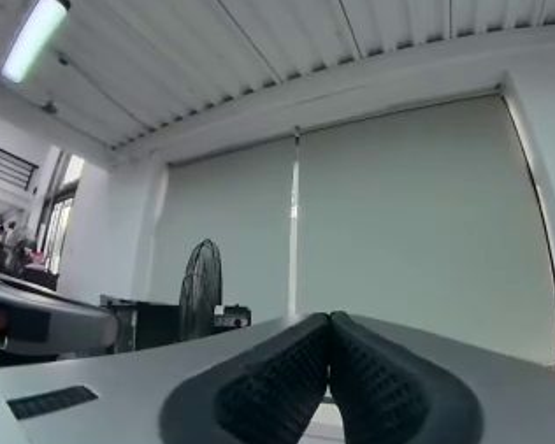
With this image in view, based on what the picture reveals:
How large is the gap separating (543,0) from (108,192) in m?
5.609

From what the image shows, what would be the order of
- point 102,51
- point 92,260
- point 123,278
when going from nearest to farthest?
1. point 102,51
2. point 123,278
3. point 92,260

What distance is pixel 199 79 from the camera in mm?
2424

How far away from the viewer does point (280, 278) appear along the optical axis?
2.248 meters

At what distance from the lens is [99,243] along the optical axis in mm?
3619

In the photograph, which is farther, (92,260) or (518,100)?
(92,260)

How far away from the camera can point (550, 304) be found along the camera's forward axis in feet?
3.891

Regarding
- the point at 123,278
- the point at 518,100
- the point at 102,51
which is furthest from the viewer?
the point at 123,278

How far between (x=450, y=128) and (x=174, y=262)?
304.8 centimetres

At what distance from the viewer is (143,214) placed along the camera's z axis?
3.193 metres

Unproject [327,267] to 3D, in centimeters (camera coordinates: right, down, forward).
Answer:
(38.2, 36.1, 205.6)

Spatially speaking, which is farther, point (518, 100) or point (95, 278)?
point (95, 278)

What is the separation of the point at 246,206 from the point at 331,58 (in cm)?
159.7

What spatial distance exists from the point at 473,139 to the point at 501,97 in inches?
20.52

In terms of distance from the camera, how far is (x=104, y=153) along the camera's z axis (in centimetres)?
384.0

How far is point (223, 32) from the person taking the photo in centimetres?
186.3

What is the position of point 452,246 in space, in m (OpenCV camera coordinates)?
(1.201, 0.206, 1.618)

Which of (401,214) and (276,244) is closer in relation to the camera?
(401,214)

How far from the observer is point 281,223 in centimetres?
236.5

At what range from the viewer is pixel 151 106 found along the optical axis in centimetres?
286.5

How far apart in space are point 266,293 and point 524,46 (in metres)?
2.986

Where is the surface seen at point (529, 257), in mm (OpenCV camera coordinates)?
(1656, 305, 1320)

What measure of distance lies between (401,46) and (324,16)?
737mm
